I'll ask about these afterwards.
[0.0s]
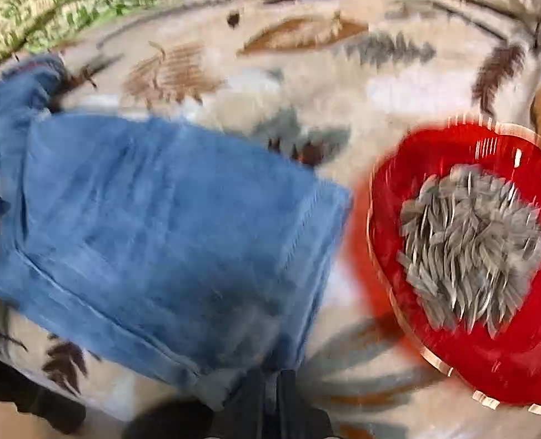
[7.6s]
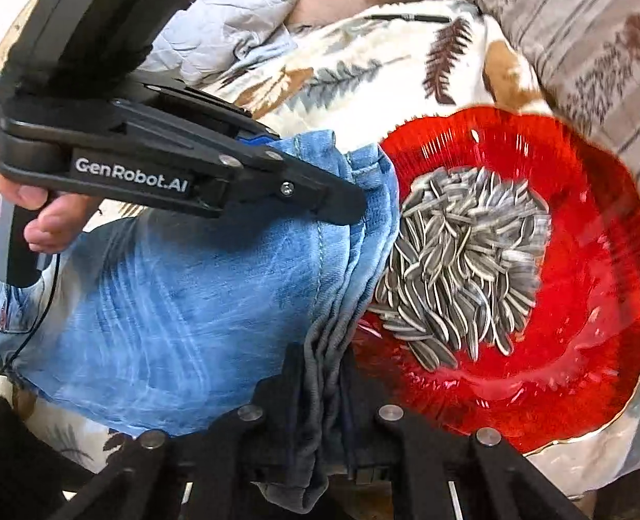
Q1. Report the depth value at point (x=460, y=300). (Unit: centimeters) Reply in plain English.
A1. Along the camera's viewing axis, point (x=460, y=300) is 17.0 cm out.

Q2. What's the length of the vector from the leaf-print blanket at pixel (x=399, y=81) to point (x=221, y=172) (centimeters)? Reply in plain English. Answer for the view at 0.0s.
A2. The actual distance between the leaf-print blanket at pixel (x=399, y=81) and point (x=221, y=172) is close to 22.5 cm.

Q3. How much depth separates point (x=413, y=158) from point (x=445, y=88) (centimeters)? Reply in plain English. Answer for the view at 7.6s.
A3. Subtracting the depth of point (x=413, y=158) from that of point (x=445, y=88) gives 6.6 cm.

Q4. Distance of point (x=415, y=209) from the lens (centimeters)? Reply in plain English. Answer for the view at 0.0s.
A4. Looking through the camera, point (x=415, y=209) is about 22.0 cm away.

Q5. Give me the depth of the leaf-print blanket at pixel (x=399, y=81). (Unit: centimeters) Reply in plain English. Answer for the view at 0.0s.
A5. The photo places the leaf-print blanket at pixel (x=399, y=81) at a depth of 31.8 cm.

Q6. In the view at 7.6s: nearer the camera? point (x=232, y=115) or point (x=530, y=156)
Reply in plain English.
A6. Looking at point (x=232, y=115) and point (x=530, y=156), the camera sits closer to point (x=232, y=115).

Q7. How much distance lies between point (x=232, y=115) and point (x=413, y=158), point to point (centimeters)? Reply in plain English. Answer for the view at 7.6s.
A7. The estimated distance from point (x=413, y=158) to point (x=232, y=115) is 12.4 cm.

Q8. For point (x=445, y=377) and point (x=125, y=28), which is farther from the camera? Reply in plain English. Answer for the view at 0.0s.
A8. Comparing how far point (x=445, y=377) and point (x=125, y=28) are from the camera, the farther is point (x=125, y=28).

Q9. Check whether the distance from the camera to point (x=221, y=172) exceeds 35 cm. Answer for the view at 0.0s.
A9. no

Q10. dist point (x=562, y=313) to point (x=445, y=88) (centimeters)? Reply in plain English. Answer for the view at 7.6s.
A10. Point (x=445, y=88) lies at a distance from point (x=562, y=313) of about 23.9 cm.

